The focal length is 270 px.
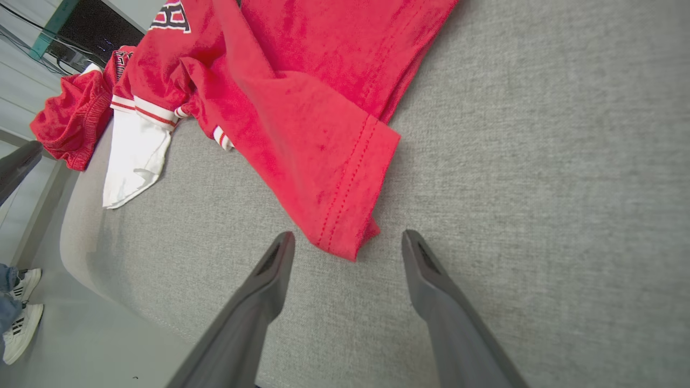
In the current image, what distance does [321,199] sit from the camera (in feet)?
0.346

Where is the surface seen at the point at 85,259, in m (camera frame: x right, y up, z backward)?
(-0.308, -0.052, -0.305)

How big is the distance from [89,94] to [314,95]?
1.499ft

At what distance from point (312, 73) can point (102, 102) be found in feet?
1.394

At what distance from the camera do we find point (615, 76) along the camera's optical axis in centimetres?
8.3

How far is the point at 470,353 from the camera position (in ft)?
0.204

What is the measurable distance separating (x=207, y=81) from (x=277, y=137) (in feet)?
0.365

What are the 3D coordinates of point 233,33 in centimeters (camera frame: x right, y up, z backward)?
(-5.7, 9.3, -13.3)

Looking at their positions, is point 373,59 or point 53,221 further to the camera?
point 53,221

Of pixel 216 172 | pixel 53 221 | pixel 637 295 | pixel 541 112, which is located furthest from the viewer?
pixel 53 221

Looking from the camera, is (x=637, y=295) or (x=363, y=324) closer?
(x=637, y=295)

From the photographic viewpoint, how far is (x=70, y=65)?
3.934 ft

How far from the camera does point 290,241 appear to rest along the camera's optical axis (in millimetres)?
99

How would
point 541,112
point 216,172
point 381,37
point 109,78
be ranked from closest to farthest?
point 541,112 < point 381,37 < point 216,172 < point 109,78

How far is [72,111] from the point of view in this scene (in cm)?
37.7

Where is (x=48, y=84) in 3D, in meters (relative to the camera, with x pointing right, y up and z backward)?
(-1.972, 0.875, -1.660)

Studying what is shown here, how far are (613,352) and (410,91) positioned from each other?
0.117 meters

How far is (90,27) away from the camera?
1.176 metres

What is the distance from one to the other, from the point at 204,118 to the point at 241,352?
0.188 m

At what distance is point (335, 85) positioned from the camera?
5.13 inches

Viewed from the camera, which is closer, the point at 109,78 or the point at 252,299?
the point at 252,299

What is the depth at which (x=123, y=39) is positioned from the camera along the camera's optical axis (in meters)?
1.288

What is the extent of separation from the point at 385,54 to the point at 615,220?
0.344 feet
